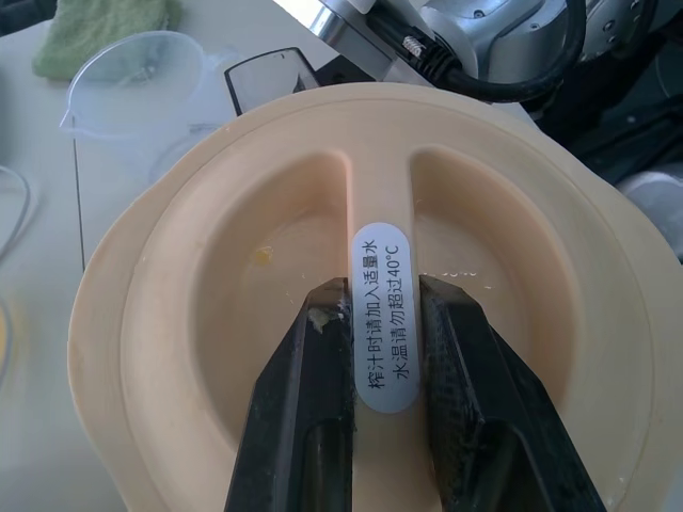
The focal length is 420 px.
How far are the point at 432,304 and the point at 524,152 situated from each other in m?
0.056

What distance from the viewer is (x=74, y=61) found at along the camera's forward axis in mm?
406

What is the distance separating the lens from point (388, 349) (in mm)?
82

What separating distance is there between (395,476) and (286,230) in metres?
0.069

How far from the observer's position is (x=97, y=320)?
0.098 metres

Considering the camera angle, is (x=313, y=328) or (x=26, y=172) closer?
(x=313, y=328)

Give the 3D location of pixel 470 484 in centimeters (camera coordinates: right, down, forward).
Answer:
(1.9, 3.4, 6.2)

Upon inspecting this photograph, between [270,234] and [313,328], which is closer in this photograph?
[313,328]

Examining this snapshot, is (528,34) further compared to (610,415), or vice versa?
(528,34)

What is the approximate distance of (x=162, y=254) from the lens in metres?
0.102

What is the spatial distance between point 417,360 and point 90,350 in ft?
0.241

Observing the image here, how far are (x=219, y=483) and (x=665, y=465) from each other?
0.089 metres

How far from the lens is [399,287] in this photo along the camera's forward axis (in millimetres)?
88

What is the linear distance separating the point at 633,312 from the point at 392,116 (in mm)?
76

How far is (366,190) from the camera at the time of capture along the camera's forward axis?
10.3 centimetres

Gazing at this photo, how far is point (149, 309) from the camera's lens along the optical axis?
9.7 cm

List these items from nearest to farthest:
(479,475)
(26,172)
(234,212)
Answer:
(479,475) < (234,212) < (26,172)

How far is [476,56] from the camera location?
0.699 feet

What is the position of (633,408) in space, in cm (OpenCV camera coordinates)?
(6.1, 3.2, 8.7)

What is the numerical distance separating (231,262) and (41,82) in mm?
445

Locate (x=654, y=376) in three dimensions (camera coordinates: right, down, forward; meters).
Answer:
(0.068, 0.026, 0.089)

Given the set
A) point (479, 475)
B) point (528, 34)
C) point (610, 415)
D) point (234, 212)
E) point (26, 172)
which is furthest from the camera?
point (26, 172)

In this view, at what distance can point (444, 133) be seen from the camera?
112 mm
